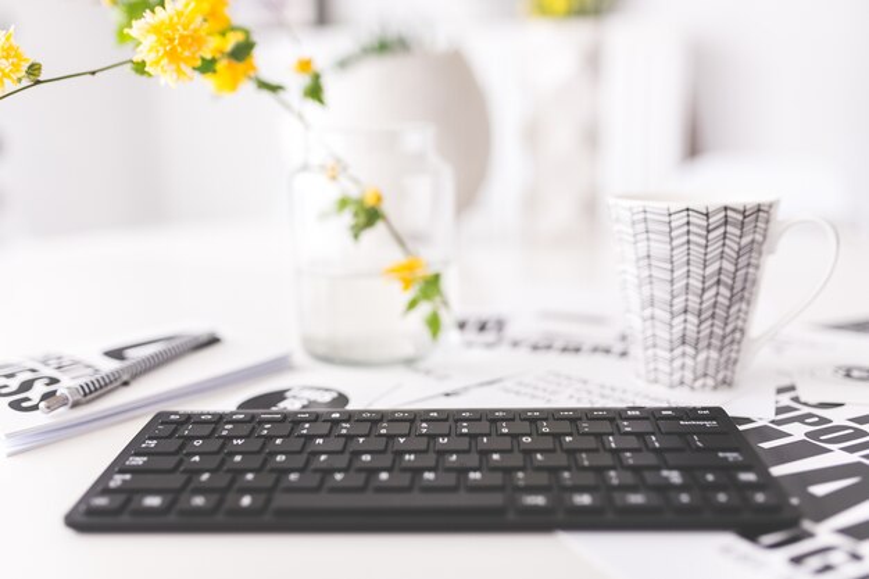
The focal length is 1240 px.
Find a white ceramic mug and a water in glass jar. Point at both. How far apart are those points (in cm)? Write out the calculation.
White ceramic mug: at (698, 283), depth ≈ 62.1 cm
Water in glass jar: at (361, 317), depth ≈ 70.8 cm
Gap in the image plane ≈ 17.6 cm
Depth gap = 70.8 − 62.1 = 8.7 cm
Total distance = √(gap in the image plane² + depth gap²) = √(17.6² + 8.7²) = 19.6 cm
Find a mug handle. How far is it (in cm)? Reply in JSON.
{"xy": [815, 290], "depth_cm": 63.4}
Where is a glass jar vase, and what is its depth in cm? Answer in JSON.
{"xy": [363, 260], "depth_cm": 76.5}
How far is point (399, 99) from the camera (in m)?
0.961
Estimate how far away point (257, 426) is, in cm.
56.1
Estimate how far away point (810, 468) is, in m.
0.532
